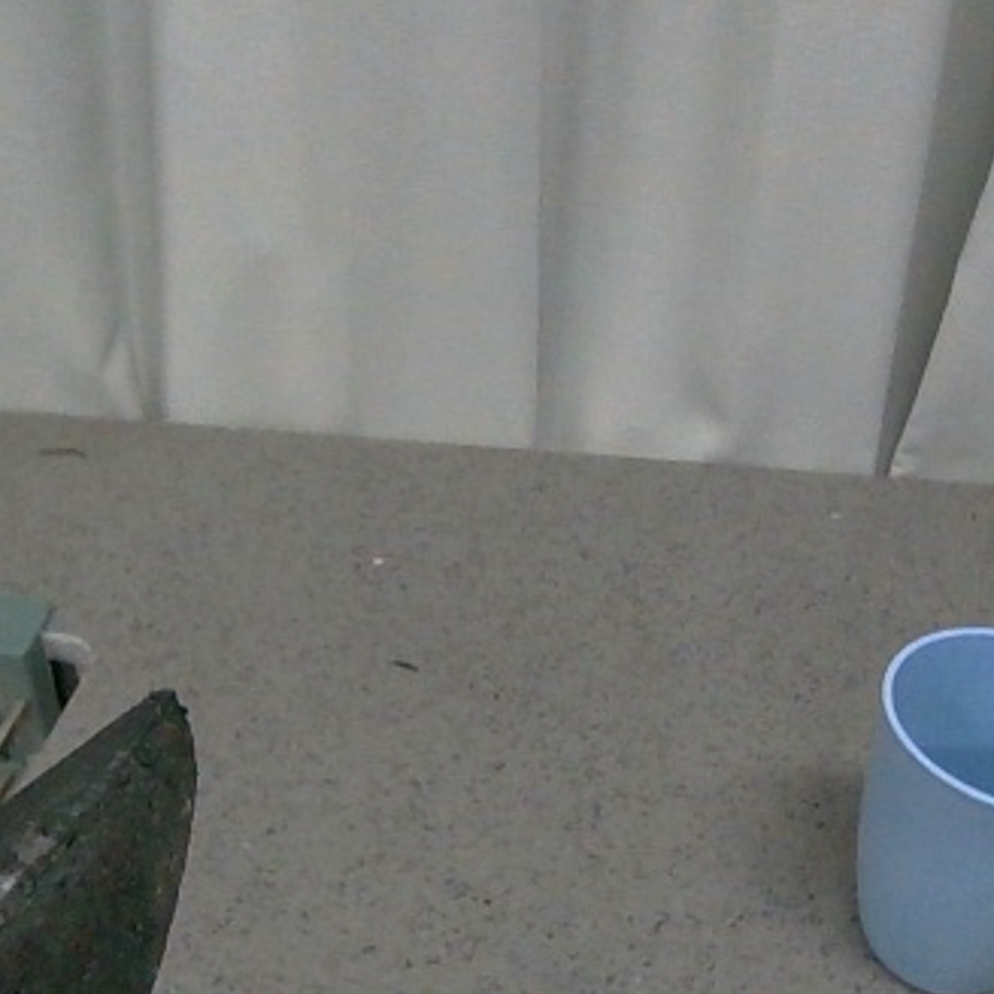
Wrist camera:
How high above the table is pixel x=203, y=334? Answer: 0.052 m.
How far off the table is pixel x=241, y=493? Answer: 0.000 m.
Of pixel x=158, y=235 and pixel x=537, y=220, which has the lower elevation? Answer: Pixel x=158, y=235.
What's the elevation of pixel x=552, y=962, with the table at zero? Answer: 0.000 m.
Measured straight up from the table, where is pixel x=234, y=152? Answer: 0.151 m.
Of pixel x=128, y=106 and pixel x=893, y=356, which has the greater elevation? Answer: Pixel x=128, y=106.
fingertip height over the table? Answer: 0.268 m.
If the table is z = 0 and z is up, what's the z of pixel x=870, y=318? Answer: 0.096 m.
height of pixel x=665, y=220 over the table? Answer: 0.133 m.
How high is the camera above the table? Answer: 0.342 m.
